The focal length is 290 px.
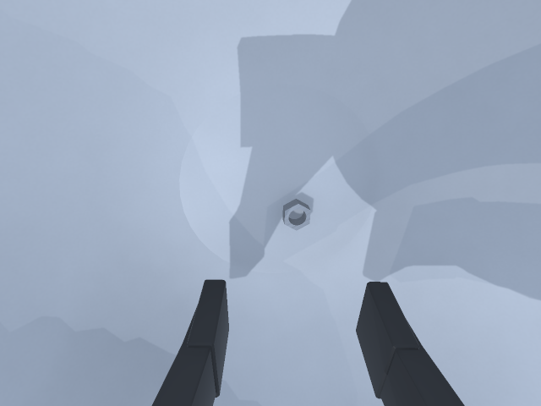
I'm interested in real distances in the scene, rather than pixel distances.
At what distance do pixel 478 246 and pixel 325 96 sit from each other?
75mm

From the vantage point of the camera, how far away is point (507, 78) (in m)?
0.078

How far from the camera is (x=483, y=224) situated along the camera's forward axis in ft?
0.325

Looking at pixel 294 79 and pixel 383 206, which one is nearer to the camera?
pixel 294 79

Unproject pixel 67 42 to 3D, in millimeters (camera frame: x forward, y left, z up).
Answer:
(65, 46, 36)

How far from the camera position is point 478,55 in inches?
3.05

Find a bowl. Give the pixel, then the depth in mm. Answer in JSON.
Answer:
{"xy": [209, 167], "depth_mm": 101}

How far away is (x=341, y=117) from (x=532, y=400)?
10.5cm

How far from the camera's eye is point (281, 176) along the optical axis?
10.5 centimetres

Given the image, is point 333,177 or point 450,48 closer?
point 450,48

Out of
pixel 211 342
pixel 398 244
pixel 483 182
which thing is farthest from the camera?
pixel 398 244

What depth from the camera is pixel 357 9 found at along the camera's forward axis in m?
0.078

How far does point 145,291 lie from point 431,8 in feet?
0.405

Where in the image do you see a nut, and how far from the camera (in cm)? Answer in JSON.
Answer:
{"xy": [298, 221], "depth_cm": 11.1}

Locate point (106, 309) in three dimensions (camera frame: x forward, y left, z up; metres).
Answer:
(0.096, 0.055, -0.036)

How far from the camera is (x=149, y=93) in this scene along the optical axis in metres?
0.084

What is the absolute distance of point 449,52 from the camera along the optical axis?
80mm

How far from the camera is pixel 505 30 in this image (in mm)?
71

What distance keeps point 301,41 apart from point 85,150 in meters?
0.070
